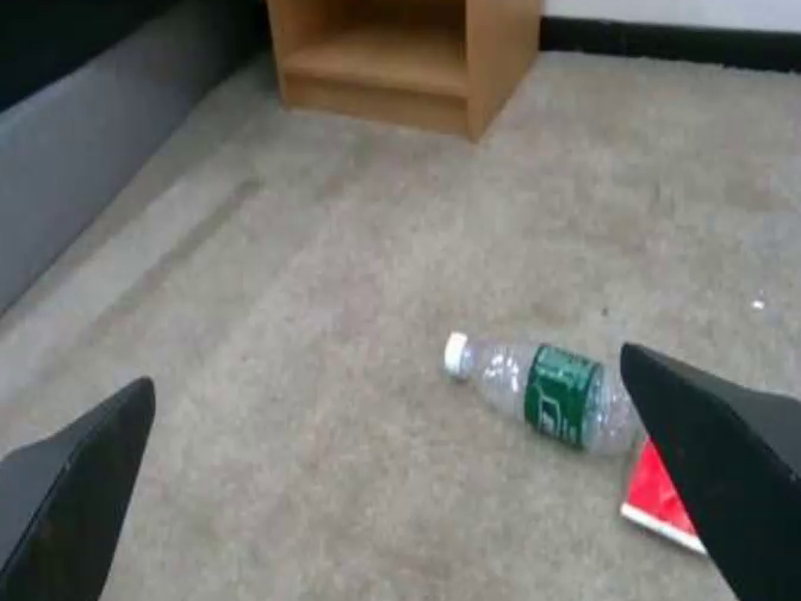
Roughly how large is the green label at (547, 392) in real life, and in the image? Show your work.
Actual size ≈ 4.9 cm
Opposite edges: (527, 388), (585, 402)
Size in the image = sqrt((585 - 527)^2 + (402 - 388)^2) = 60 px
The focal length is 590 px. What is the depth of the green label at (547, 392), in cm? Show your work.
Depth = focal length * actual size / size in the image = 590 * 4.9 / 60 = 48.2 cm
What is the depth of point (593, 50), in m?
1.076
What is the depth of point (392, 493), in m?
0.536
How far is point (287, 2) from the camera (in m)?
1.062
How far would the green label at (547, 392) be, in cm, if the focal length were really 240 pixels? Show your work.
Depth = focal length * actual size / size in the image = 240 * 4.9 / 60 = 19.6 cm
